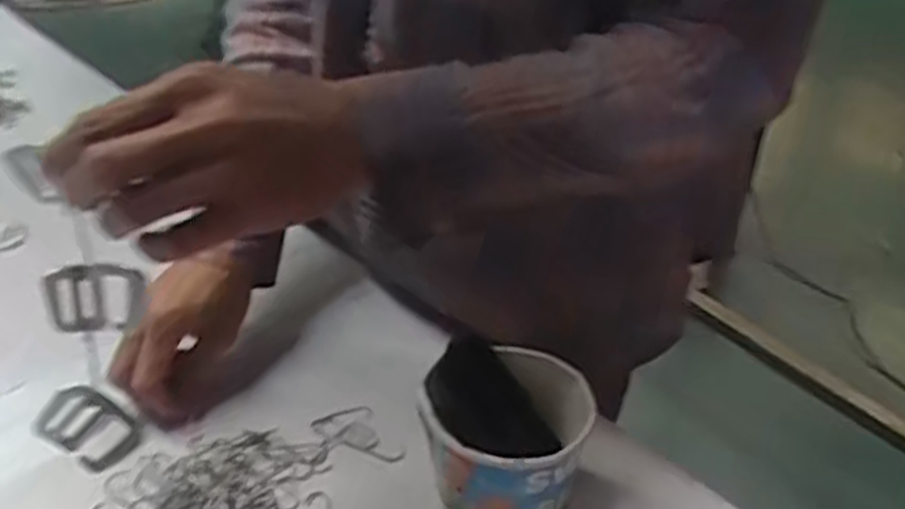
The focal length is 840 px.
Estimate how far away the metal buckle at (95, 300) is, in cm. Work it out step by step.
Opposite edges: (42, 290), (146, 284)
Physical size ≈ 4.8 cm
Apparent size = √((146 - 42)² + (290 - 284)²) = 104 px
Depth = focal length × physical size / apparent size = 840 × 4.8 / 104 = 38.8 cm
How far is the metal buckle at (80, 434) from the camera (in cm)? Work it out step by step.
Opposite edges: (49, 401), (129, 453)
Physical size ≈ 4.5 cm
Apparent size = √((129 - 49)² + (453 - 401)²) = 95 px
Depth = focal length × physical size / apparent size = 840 × 4.5 / 95 = 39.8 cm
